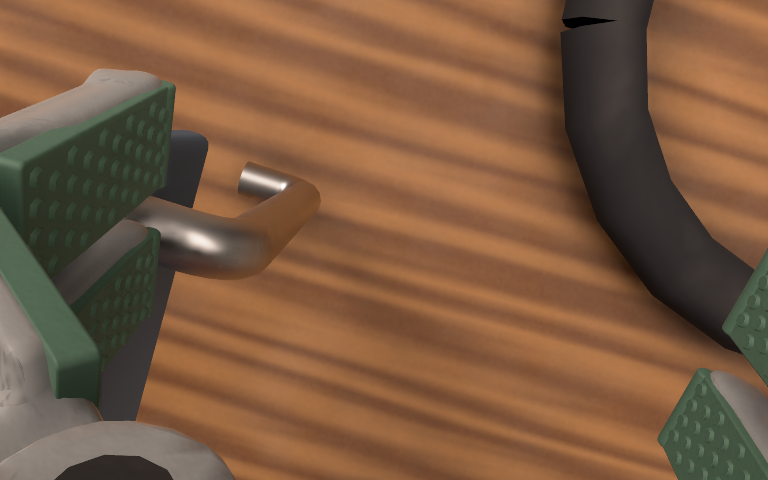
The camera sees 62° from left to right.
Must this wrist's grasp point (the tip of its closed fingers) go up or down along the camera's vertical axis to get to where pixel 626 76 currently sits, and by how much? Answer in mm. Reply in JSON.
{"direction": "up", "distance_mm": 76}

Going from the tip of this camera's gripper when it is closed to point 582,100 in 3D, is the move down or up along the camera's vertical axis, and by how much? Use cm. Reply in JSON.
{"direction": "up", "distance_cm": 6.8}

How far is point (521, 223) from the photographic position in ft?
1.04

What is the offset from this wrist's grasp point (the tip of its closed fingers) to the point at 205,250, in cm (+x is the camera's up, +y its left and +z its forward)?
(0.5, 5.4, 2.4)

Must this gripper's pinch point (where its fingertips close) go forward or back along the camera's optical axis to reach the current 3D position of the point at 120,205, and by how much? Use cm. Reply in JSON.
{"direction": "back", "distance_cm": 2.3}

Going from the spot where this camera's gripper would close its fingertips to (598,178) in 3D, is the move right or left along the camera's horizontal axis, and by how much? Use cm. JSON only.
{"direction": "right", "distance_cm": 8.4}

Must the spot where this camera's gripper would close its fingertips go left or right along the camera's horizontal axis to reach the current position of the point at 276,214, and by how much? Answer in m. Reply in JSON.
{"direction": "left", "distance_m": 0.043}

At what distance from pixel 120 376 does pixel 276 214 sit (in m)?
0.07

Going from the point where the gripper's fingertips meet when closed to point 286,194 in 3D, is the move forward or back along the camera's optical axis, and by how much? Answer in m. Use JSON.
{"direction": "forward", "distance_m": 0.103}

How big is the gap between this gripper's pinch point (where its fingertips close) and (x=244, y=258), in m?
0.05

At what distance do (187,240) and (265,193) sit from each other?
141mm

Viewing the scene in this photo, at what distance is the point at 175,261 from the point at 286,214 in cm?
5.3

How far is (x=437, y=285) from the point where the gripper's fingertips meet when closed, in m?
0.20

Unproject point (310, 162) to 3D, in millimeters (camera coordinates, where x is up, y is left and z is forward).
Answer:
(38, 36, 314)

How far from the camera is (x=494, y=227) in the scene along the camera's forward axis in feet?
1.05

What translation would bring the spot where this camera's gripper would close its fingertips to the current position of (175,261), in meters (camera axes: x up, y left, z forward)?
(0.002, 0.061, 0.024)

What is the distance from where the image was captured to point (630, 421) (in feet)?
1.10

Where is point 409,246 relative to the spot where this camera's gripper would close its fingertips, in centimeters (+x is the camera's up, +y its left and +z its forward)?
(0.4, -0.1, 19.2)

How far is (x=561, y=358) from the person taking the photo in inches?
12.99

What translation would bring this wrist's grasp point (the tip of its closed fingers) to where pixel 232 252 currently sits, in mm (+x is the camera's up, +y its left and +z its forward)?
(5, 48, 27)
